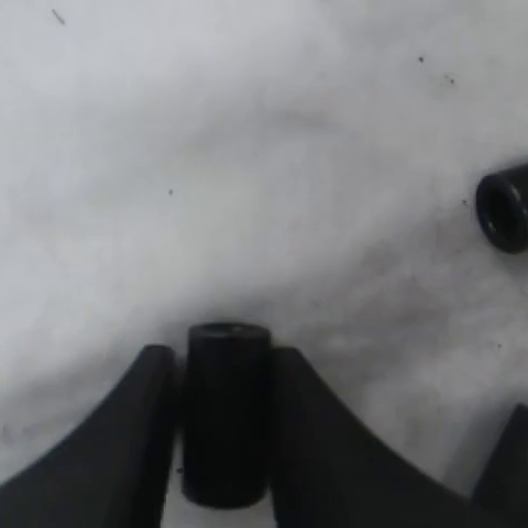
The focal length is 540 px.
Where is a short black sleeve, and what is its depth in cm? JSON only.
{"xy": [226, 430], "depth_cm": 10.2}
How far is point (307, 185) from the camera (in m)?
0.119
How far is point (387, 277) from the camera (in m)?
0.119
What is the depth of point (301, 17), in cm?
12.0
